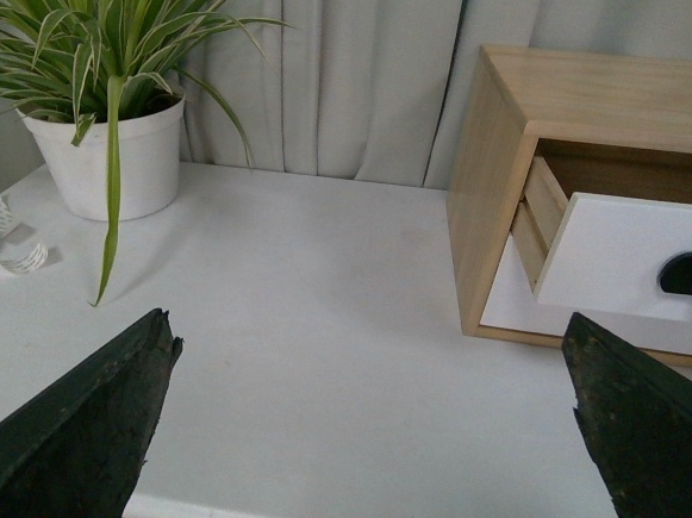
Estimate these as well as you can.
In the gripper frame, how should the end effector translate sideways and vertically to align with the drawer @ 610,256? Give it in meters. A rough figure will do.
right by 0.16 meters and down by 0.08 meters
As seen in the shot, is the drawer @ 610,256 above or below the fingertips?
above
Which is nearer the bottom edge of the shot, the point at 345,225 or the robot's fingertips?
the robot's fingertips
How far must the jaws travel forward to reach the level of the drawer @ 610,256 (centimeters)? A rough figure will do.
about 16 centimeters
